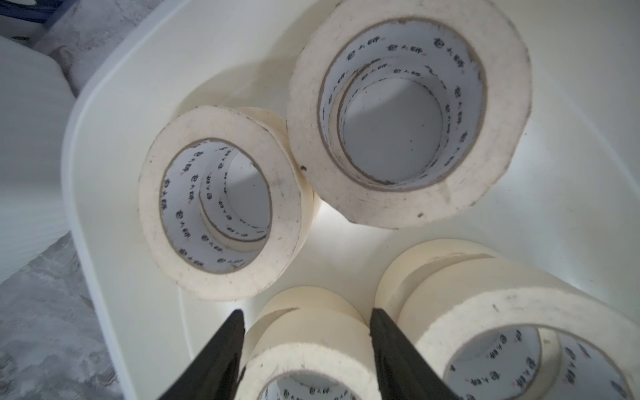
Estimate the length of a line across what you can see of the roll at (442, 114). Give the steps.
Real size ~ 11.7 cm
Opposite edges: (287, 114), (529, 114)
Size in the image = 529 - 287 = 242 px
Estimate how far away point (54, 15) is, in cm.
26.3
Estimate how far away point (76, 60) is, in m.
0.26
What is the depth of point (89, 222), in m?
0.15
